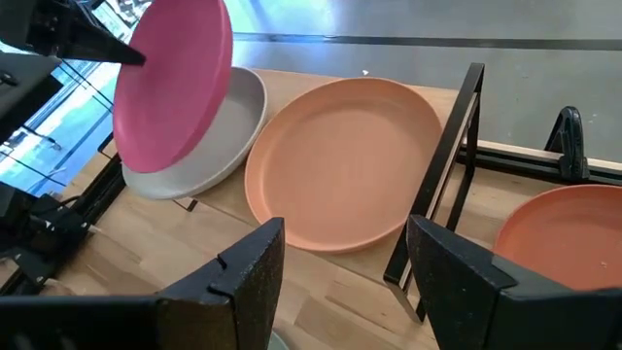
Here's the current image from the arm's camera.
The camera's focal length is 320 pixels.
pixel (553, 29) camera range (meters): 1.578
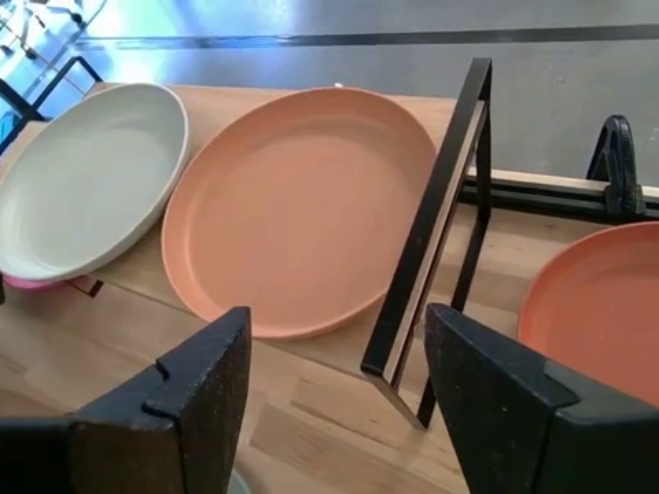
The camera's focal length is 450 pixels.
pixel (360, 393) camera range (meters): 0.377
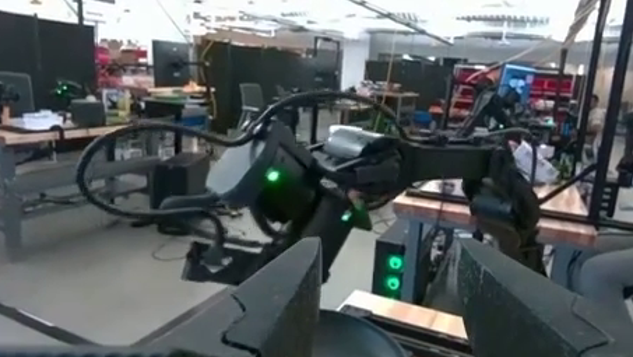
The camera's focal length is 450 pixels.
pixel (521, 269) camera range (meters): 0.082
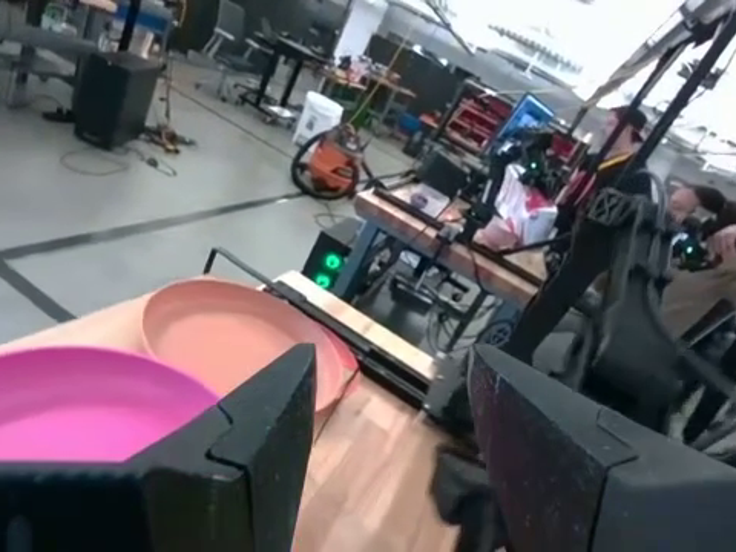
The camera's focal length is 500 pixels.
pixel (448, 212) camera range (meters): 2.027
